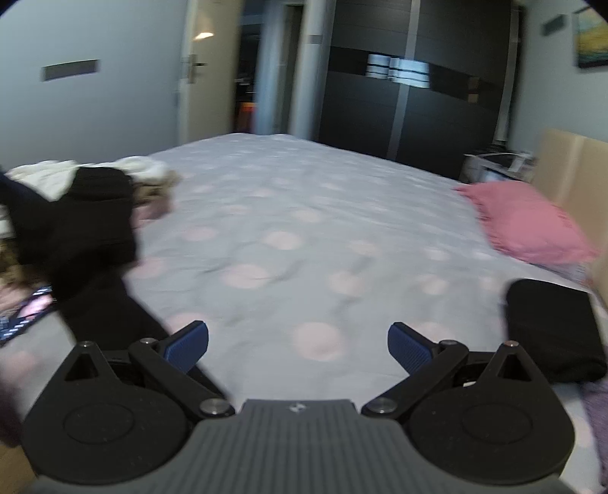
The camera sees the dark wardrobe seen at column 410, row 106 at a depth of 203.2 centimetres.
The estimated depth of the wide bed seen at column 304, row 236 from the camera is 62.9 centimetres.
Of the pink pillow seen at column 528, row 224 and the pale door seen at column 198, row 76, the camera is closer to the pink pillow.
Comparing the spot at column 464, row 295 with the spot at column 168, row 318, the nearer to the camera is the spot at column 168, row 318.
